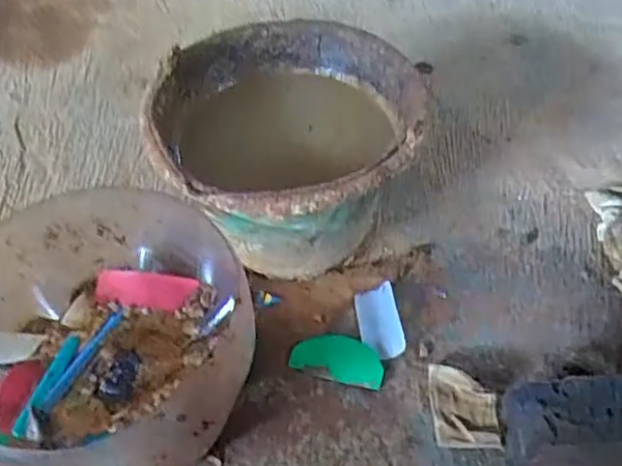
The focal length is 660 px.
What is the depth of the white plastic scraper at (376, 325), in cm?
62.6
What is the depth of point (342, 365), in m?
0.60
